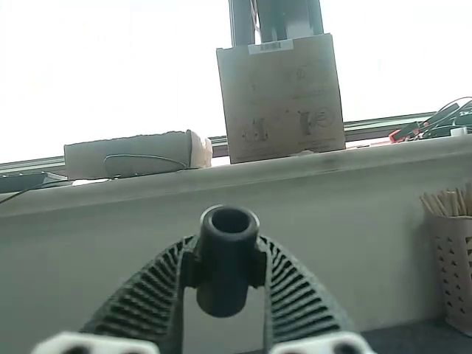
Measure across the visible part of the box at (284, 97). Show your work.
Actual size: about 18.2 cm
Opposite edges: (224, 105), (338, 91)
Size in pixels = sqrt((338 - 224)^2 + (105 - 91)^2) = 115 px
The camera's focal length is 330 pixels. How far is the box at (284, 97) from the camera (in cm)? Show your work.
Depth = focal length * actual size / size in pixels = 330 * 18.2 / 115 = 52.2 cm
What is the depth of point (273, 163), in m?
0.461
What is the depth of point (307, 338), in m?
0.076
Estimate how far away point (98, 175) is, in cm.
45.4
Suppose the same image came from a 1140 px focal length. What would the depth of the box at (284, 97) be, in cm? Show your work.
Depth = focal length * actual size / size in pixels = 1140 * 18.2 / 115 = 180.4 cm
